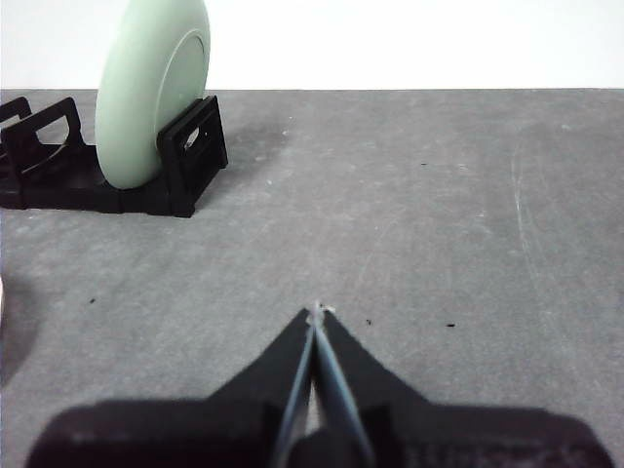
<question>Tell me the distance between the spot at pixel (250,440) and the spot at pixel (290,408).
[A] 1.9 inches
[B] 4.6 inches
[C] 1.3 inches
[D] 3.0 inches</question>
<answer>[C]</answer>
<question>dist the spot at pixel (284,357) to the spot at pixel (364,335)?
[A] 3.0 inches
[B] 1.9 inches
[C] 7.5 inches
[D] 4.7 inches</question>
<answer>[C]</answer>
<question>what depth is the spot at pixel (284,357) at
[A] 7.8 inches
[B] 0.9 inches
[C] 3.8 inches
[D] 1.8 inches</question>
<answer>[C]</answer>
